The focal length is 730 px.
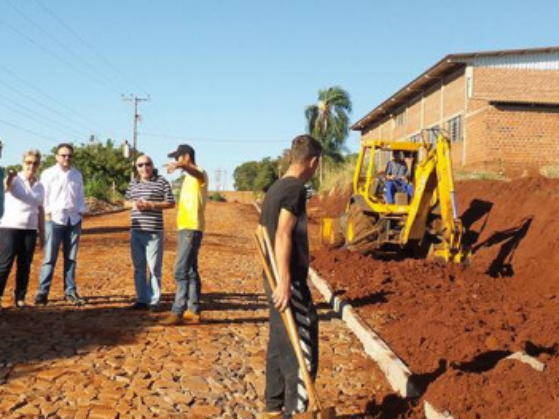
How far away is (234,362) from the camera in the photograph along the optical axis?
625 cm

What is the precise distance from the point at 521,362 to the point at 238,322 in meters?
3.31

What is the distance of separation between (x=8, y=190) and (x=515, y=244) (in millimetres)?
7809

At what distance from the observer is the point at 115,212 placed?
1542 inches

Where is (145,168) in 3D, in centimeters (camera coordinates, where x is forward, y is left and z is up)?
(803, 149, 46)

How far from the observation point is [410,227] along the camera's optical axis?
39.6 feet

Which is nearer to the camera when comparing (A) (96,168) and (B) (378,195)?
(B) (378,195)

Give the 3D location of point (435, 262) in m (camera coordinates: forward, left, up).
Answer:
(11.86, -2.47, -0.85)

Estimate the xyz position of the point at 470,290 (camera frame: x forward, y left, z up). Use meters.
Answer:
(10.01, -2.55, -1.10)

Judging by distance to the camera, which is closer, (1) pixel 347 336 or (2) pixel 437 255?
(1) pixel 347 336

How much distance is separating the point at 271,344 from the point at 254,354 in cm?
213

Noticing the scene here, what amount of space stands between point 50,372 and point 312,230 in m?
21.9

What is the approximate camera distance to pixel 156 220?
26.1 ft

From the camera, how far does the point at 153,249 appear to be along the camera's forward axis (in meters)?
7.92

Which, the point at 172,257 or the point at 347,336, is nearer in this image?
the point at 347,336

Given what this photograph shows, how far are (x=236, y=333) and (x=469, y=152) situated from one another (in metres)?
22.8

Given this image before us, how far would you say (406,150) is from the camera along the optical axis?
1361cm

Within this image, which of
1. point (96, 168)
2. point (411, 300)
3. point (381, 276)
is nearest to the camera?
point (411, 300)

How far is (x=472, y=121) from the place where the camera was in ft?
93.4

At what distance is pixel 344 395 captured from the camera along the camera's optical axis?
5468mm

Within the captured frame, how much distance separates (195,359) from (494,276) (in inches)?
266

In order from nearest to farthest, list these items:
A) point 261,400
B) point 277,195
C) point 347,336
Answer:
point 277,195, point 261,400, point 347,336

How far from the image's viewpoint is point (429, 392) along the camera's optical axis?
5.14 metres
